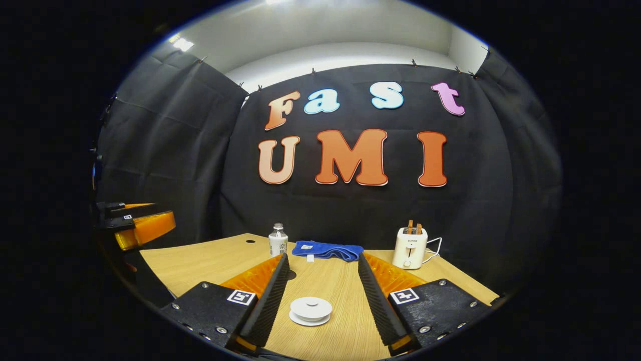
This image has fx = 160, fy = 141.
- Estimate the camera's range to the point at x=427, y=279.
- Its depth is about 36.9 cm.
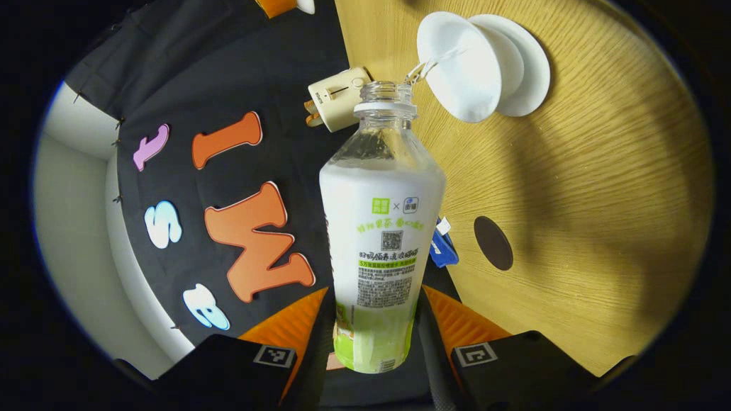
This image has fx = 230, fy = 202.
- Estimate the camera's range to the point at x=261, y=67.
- Its depth is about 55.9 cm.
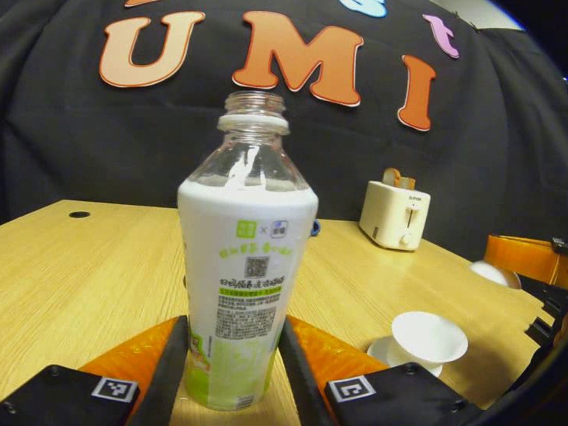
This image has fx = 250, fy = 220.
- Estimate the camera's range to the point at x=240, y=306.
- Its depth is about 9.3 cm.
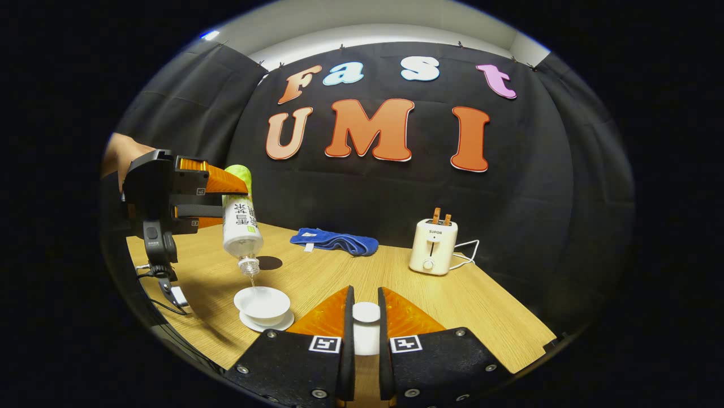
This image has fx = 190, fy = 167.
- Estimate the camera's range to the point at x=498, y=139.
- Its depth is about 51.7 cm.
